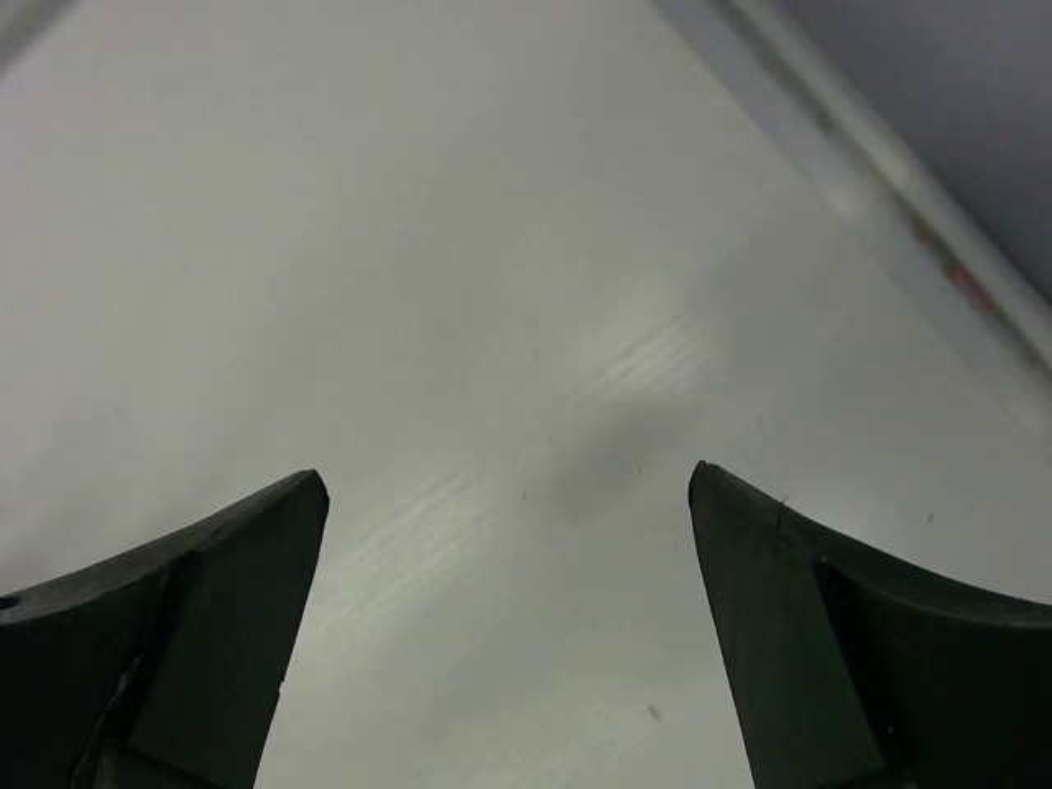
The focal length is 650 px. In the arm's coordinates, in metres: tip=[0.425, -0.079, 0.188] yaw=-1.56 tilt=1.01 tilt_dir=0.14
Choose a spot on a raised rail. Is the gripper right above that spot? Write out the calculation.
Raised rail: at (888, 179)
Spot straight below the gripper: (588, 481)
Gap right in the picture ≈ 0.137 m
Gap up in the picture ≈ 0.133 m
Picture right, in the arm's axes = (cos(yaw), sin(yaw)) = (cos(-1.56), sin(-1.56)) = (0.011, -1.000)
Picture up, in the arm's axes = (-sin(yaw), cos(yaw)) = (1.000, 0.011)
Move = gap right × picture right + gap up × picture up = 0.137 × (0.011, -1.000) + 0.133 × (1.000, 0.011) = (0.135, -0.136) m
Target = tip + move = (0.425, -0.079) + (0.135, -0.136) = (0.560, -0.215) m
Length of the move = √(0.135² + (-0.136)²) = 0.192 m
Lined up (within 0.02 m)? 0.192 ≥ 0.02, so no
